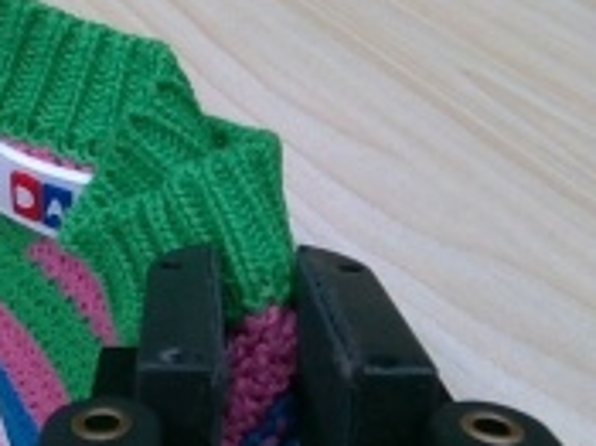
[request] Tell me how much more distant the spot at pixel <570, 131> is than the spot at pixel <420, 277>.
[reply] 3.5 cm
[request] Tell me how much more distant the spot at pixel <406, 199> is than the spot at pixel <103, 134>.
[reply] 12.7 cm
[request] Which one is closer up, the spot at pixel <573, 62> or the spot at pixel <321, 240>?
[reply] the spot at pixel <321, 240>
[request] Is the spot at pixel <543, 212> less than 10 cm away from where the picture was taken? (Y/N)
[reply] N
